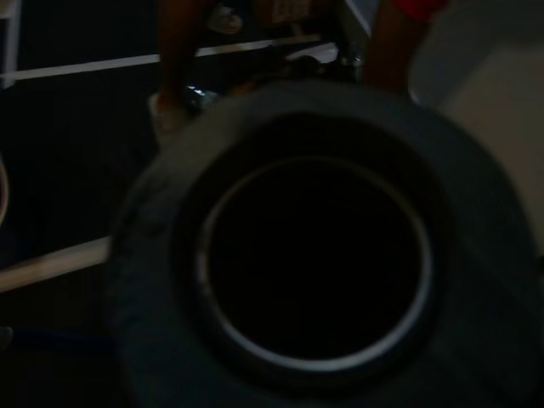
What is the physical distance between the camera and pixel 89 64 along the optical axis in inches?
39.27

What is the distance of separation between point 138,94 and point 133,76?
0.247 ft

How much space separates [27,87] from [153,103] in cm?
35.8

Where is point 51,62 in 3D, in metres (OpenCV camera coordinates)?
(-0.644, -0.393, 0.989)

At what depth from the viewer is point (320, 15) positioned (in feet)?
3.824

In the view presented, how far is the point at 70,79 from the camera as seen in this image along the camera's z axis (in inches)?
38.04

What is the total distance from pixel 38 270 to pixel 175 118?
455mm

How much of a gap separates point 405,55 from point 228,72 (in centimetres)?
57.7

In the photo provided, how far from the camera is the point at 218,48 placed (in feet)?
3.475

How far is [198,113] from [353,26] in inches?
22.10

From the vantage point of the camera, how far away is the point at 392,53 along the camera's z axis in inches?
22.99

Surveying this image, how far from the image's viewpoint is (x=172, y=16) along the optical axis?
67.0cm

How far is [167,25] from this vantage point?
68.7 centimetres

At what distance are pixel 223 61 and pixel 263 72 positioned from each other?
0.416ft

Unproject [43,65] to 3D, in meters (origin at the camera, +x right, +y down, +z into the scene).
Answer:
(-0.661, -0.380, 0.981)

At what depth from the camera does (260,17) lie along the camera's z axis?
1.125m

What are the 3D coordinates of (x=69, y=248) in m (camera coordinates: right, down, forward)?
(-0.448, 0.111, 0.747)

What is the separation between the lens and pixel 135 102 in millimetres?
946
